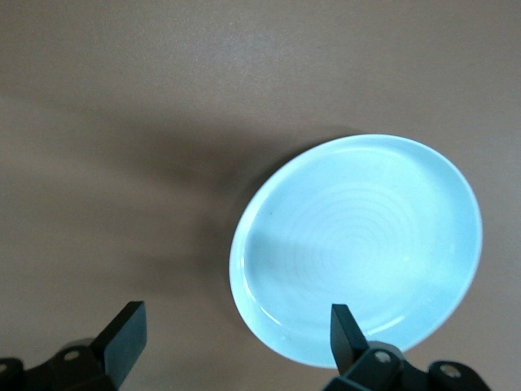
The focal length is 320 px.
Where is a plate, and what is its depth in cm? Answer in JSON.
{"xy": [359, 243], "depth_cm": 23.7}
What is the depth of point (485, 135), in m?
0.225
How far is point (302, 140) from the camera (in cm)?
21.2
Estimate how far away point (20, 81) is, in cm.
18.4
